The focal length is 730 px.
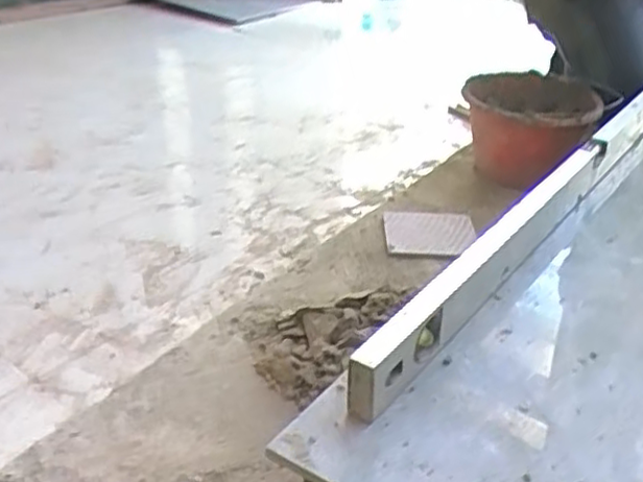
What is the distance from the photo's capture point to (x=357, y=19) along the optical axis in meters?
2.75

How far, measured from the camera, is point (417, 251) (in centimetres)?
108.3

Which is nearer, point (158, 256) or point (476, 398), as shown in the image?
point (476, 398)

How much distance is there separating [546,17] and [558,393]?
1.08 meters

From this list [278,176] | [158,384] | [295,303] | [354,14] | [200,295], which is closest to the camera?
[158,384]

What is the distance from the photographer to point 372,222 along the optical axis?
1156 millimetres

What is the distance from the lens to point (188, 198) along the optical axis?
157.6 centimetres

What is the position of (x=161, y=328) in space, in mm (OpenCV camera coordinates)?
(-263, 143, 1208)

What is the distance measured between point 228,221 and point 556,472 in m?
1.14

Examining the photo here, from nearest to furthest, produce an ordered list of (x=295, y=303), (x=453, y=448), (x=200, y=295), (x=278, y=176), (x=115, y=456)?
(x=453, y=448) < (x=115, y=456) < (x=295, y=303) < (x=200, y=295) < (x=278, y=176)

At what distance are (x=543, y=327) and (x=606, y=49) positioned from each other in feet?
2.91

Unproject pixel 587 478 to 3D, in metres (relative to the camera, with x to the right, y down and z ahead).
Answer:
(0.171, 0.153, 0.459)

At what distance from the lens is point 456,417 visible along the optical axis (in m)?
0.51

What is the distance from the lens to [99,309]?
1243 millimetres

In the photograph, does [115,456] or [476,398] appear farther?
[115,456]

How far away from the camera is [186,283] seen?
1.36 metres

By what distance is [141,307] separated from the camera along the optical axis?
4.161 ft

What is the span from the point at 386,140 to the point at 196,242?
62.9 centimetres

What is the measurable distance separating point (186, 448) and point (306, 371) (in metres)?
0.16

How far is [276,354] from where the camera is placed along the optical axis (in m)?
0.88

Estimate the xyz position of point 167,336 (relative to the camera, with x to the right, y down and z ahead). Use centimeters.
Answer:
(-24.9, 15.5, 119.2)

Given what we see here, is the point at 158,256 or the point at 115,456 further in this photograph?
the point at 158,256

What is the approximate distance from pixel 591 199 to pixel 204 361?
50.1cm
